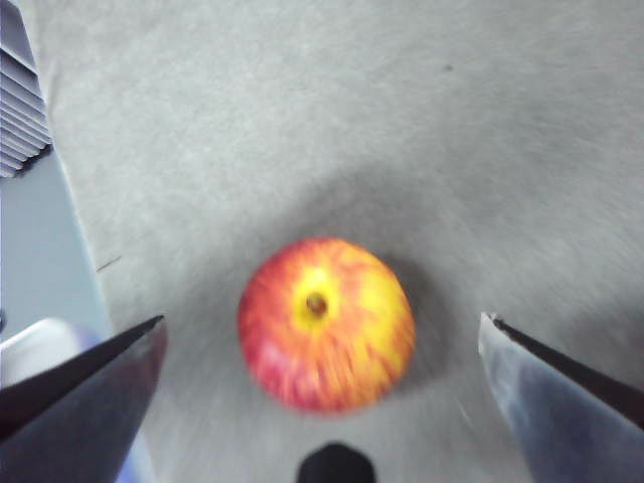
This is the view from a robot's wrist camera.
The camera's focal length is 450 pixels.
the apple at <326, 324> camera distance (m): 0.174
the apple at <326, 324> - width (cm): 7.0
